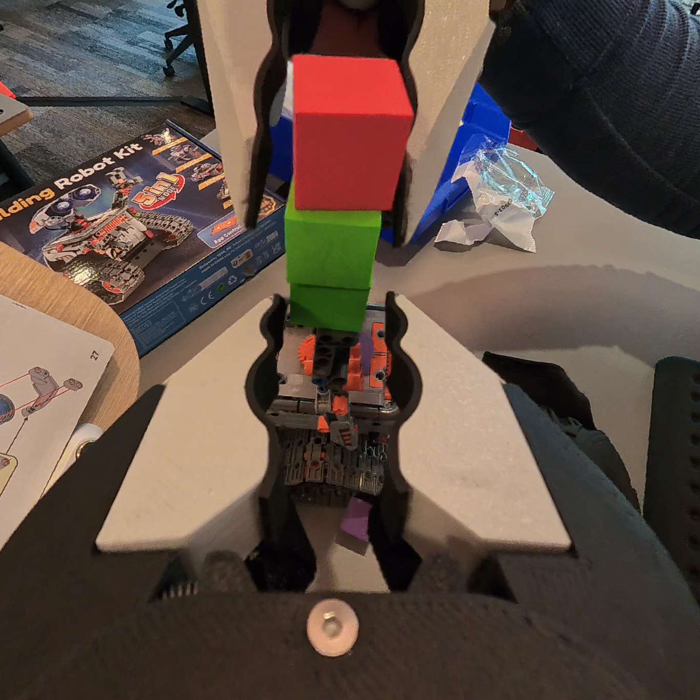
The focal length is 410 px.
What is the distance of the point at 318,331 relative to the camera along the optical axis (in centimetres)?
14.8

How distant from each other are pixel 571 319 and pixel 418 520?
430 mm

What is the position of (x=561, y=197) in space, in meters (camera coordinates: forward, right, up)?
(0.535, 0.271, 0.197)

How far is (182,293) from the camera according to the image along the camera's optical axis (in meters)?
0.388

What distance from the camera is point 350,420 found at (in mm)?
217

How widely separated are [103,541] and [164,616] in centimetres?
1.9

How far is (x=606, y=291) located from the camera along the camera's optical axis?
0.457 m

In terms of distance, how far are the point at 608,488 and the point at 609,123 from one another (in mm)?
262

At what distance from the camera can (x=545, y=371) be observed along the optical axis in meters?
0.370

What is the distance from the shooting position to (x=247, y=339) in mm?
108

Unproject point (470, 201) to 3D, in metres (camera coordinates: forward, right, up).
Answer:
(0.524, 0.152, 0.189)

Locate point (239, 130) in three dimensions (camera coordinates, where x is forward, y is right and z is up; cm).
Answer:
(11.4, -3.1, 6.2)

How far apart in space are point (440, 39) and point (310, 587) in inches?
12.83

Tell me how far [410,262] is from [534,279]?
5.42 inches

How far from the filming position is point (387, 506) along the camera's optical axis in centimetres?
7.7

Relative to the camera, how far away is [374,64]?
0.098m

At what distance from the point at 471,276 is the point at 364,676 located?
1.480 ft

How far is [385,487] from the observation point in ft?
0.251
